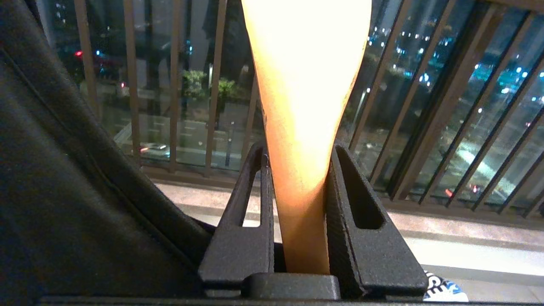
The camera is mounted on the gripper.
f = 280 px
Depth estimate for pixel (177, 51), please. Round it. 87 cm
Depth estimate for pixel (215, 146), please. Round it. 105 cm
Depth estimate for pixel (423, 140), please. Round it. 103 cm
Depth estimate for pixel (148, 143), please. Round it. 103 cm
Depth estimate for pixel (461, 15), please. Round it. 86 cm
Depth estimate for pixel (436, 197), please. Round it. 120 cm
